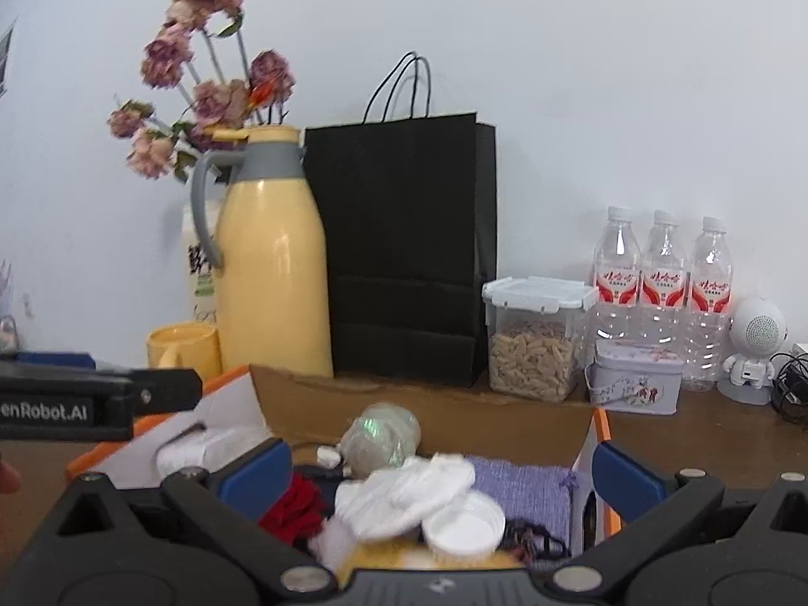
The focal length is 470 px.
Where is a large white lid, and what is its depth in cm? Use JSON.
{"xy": [544, 295], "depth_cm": 48.5}
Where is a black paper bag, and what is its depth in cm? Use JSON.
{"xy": [403, 191], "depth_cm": 53.5}
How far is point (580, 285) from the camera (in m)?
0.556
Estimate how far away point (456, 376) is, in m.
0.562
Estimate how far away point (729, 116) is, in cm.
47.7
